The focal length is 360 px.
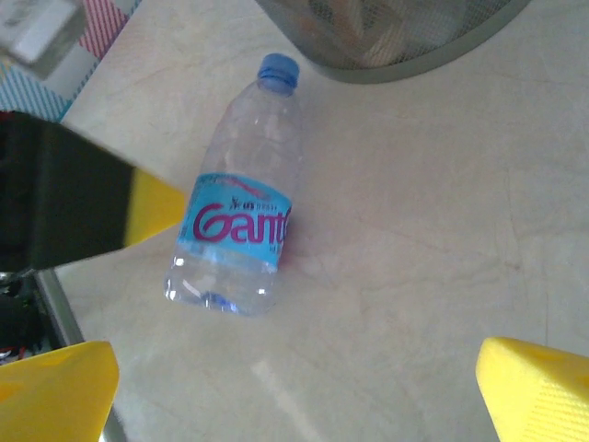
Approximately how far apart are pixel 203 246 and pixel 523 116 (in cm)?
20.6

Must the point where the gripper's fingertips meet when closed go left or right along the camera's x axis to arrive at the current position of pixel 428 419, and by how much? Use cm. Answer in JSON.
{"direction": "right", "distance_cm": 7.2}

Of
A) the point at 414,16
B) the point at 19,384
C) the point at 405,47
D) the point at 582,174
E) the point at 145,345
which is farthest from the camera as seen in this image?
the point at 145,345

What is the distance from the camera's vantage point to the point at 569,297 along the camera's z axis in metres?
0.177

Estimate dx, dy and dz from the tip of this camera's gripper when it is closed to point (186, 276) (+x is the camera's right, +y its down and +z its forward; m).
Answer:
(-0.063, -0.003, 0.122)

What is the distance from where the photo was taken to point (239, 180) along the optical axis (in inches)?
8.69

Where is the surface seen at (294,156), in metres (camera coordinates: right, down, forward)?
(0.003, -0.045, 0.248)

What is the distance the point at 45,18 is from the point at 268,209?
0.143 metres

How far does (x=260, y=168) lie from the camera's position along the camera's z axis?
22.8cm

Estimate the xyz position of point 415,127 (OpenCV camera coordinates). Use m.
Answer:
(0.087, -0.065, 0.249)

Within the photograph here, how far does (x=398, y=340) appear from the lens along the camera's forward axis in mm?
211

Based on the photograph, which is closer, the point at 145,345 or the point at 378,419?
the point at 378,419

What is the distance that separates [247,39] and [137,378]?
1.137 feet

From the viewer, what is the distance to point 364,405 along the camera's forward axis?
209mm

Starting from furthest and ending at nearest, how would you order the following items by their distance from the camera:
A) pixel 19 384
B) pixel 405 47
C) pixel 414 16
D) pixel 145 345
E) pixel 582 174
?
pixel 145 345 → pixel 405 47 → pixel 414 16 → pixel 582 174 → pixel 19 384

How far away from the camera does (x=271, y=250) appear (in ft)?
0.732

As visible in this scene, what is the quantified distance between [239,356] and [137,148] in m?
0.284

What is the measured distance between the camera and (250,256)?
0.216m

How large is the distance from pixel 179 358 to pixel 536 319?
0.812ft

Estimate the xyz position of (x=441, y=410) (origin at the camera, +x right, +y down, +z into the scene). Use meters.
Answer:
(0.080, 0.099, 0.189)

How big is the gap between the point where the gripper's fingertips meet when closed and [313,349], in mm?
151

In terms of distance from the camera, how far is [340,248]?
0.249 metres

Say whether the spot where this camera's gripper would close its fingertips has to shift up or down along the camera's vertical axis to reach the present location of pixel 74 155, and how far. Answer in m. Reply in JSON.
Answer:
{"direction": "up", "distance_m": 0.060}

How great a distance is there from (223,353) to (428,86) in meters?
0.245

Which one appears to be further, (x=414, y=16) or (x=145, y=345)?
(x=145, y=345)

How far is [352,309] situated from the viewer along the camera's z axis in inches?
9.08

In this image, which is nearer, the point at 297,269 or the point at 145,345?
the point at 297,269
